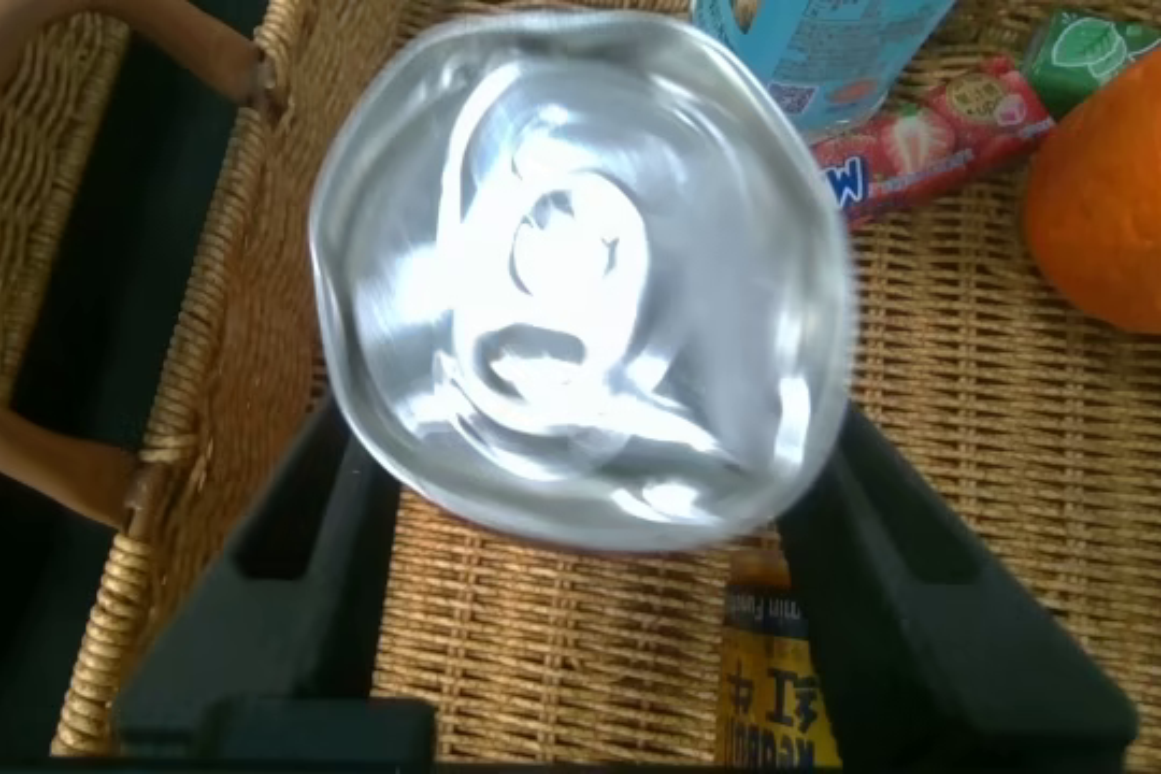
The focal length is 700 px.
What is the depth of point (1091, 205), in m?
0.171
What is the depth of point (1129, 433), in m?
0.205
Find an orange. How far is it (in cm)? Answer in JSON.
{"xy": [1147, 205], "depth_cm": 16.1}
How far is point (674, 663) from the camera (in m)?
0.198
